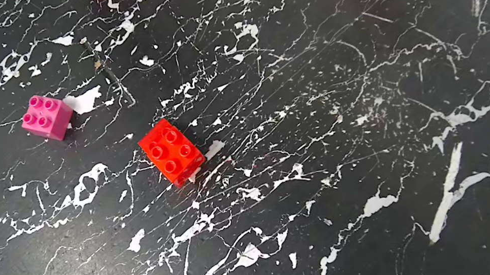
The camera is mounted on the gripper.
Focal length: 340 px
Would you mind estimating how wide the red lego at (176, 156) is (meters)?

Probably around 0.031 meters.

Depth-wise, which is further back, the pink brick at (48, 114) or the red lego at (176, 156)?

That would be the pink brick.

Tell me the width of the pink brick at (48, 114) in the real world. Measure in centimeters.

3.7 centimeters wide.

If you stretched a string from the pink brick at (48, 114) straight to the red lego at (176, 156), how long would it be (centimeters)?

About 14.3 centimeters apart.

